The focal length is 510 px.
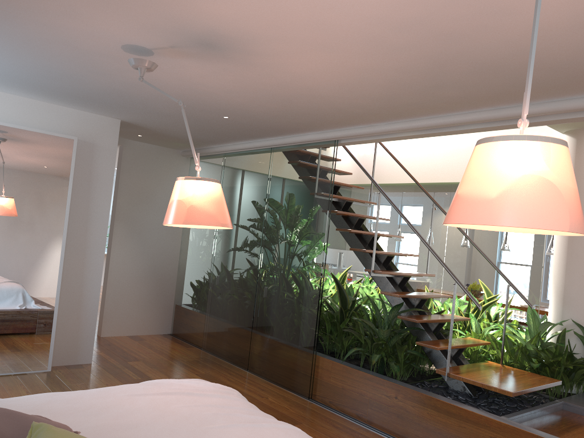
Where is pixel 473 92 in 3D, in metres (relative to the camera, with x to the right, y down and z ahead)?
(1.07, -0.74, 2.98)

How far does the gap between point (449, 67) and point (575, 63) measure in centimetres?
58

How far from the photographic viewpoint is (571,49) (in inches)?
88.4

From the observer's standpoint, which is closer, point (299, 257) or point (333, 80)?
point (333, 80)

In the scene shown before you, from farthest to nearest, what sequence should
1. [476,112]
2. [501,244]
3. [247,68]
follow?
[501,244], [476,112], [247,68]

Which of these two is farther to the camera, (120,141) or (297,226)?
(120,141)

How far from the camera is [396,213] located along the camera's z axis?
6.97 meters

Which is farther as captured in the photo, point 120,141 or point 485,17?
point 120,141

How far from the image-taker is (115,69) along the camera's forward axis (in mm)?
3274

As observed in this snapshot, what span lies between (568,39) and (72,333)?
4.48m

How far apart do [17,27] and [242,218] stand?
3.07 meters

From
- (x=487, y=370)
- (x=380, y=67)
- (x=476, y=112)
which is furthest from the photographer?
(x=487, y=370)

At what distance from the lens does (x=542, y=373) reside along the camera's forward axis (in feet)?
13.0

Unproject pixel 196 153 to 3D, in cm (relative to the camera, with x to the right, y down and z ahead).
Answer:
(-117, -80, 617)

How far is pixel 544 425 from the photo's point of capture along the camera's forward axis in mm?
3404

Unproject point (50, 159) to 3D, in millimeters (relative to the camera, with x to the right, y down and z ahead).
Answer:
(-2106, -515, 4410)

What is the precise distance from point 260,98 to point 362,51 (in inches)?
47.6

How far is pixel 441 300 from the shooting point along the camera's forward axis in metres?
6.30

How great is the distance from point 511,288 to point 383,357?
2.32m

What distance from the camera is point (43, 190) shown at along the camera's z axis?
14.4 ft

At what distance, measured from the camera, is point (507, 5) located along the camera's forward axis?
1.92 metres

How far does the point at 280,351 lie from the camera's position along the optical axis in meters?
4.74

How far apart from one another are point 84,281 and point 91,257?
230 mm
